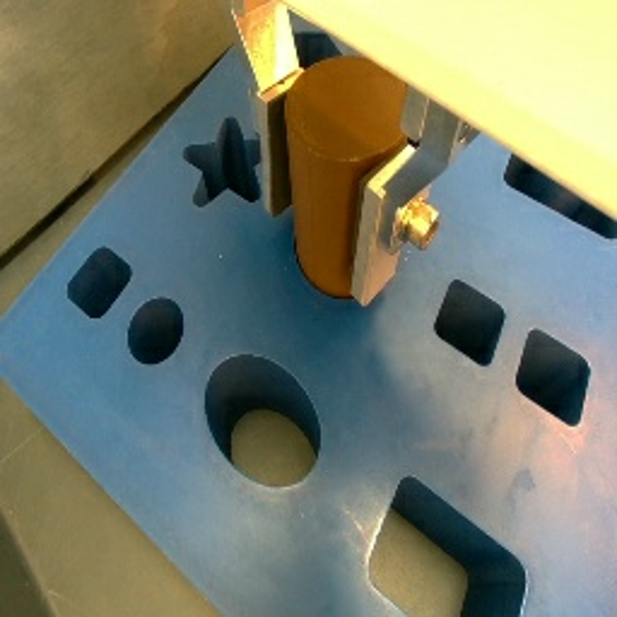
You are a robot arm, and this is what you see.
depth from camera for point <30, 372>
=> 14.6cm
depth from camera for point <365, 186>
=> 11.3cm
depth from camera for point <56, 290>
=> 16.0cm
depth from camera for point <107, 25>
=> 24.9cm
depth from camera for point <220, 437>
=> 15.6cm
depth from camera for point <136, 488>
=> 12.9cm
